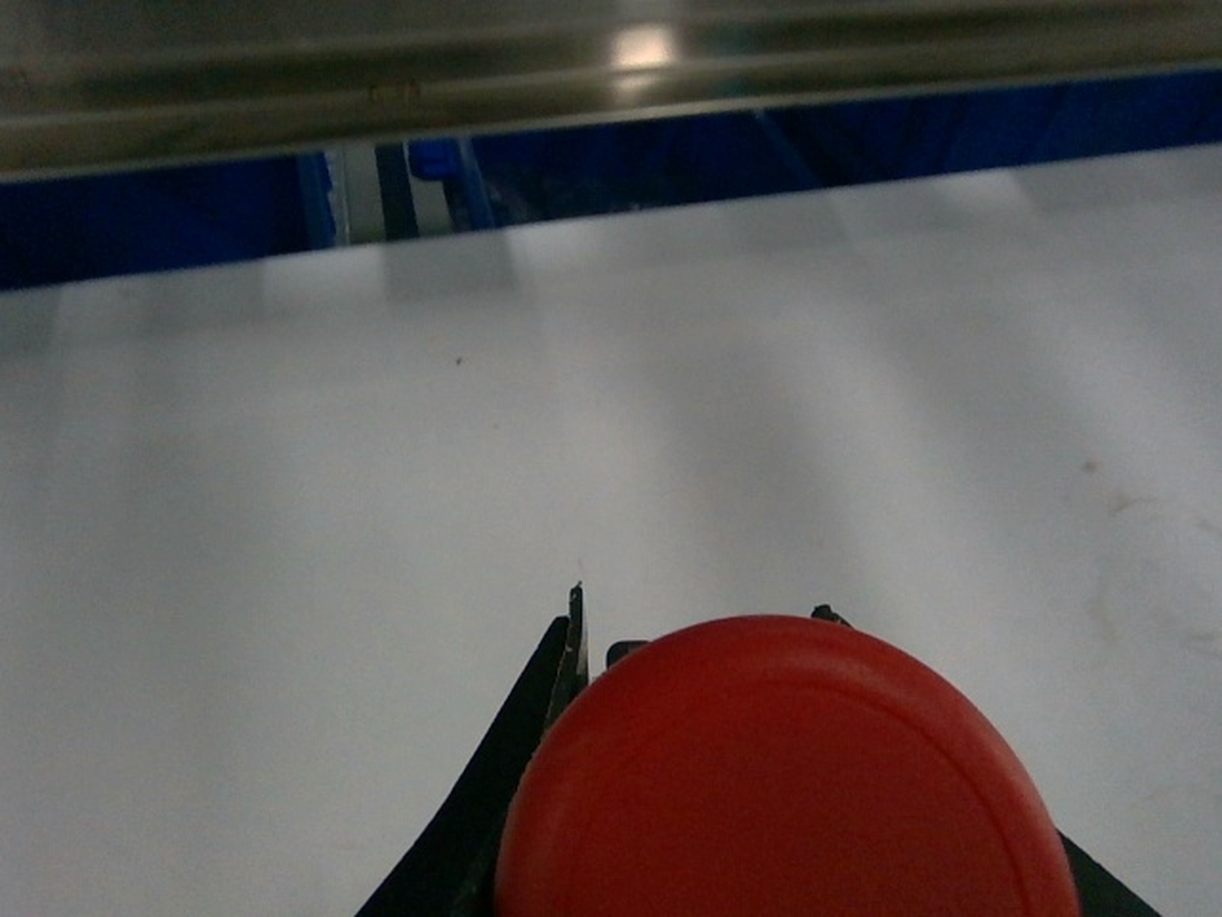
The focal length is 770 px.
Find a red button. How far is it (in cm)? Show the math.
Location: (783, 763)
Edge pixels: (527, 767), (1022, 767)
Size in pixels = 1022 - 527 = 495 px
Physical size: about 4.0 cm
Depth = focal length * physical size / size in pixels = 770 * 4.0 / 495 = 6.2 cm
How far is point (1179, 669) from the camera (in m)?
0.269
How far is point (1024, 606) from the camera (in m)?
0.276
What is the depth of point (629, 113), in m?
0.267
